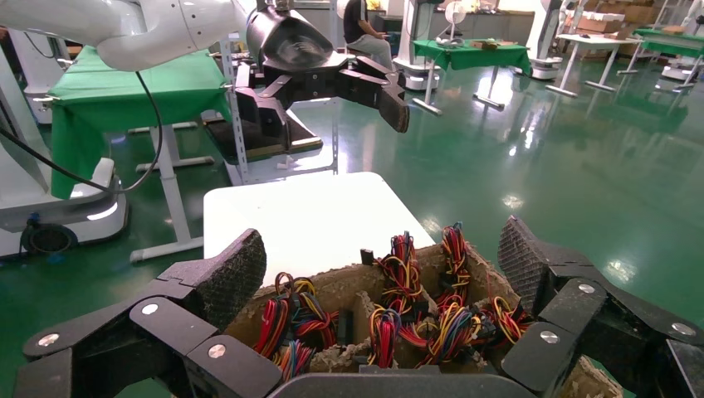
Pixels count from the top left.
The camera's distance to the spot at pixel <564, 186> is greater than its distance to the spot at pixel <99, 264> by 0.7 m.
The spot at pixel <22, 331> appears at a camera distance of 1.4 m.
Looking at the spot at pixel <535, 32> and the spot at pixel <630, 201>, the one further back is the spot at pixel <535, 32>.
The depth at the spot at pixel <664, 79> is 4.6 m.
The spot at pixel <637, 177> appears at a camera distance of 2.5 m.
From the spot at pixel <637, 177> to the spot at pixel <564, 186> it is 0.6 m.
The spot at pixel <664, 79> and the spot at pixel <535, 32> sit about 1.8 m from each other.
